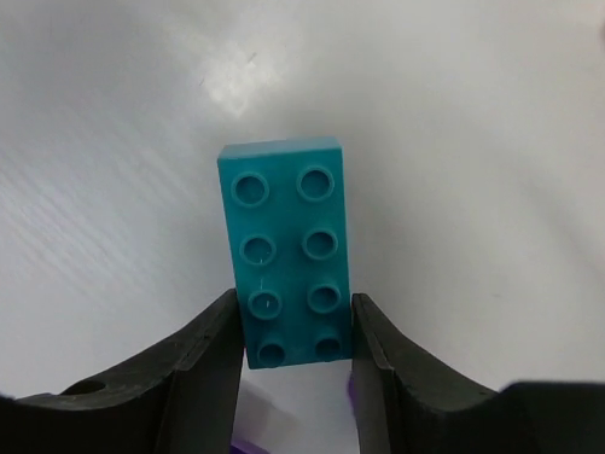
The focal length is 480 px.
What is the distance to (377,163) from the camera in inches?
7.08

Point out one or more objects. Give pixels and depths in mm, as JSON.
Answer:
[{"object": "tabletop", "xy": [65, 102], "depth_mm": 168}, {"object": "teal brick", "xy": [281, 251], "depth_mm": 125}]

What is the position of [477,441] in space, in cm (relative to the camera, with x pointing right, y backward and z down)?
(1.6, -4.1, 1.9)

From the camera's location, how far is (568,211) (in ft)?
0.620

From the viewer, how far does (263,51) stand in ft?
0.555

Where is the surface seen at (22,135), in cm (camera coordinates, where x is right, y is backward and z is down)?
(-9.9, -16.9, -3.2)

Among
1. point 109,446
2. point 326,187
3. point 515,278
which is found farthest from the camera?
point 515,278

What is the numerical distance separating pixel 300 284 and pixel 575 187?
12.9 cm

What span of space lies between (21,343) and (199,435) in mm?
131

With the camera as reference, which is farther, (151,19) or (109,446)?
(151,19)

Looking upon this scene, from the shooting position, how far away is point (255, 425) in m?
0.199

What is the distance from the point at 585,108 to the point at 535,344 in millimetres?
100

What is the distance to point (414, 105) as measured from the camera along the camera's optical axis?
17.6cm

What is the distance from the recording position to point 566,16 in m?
0.173

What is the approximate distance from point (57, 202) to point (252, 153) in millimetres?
97

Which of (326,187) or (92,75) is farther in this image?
(92,75)

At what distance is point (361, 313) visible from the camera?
0.396ft

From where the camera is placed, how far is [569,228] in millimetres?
190
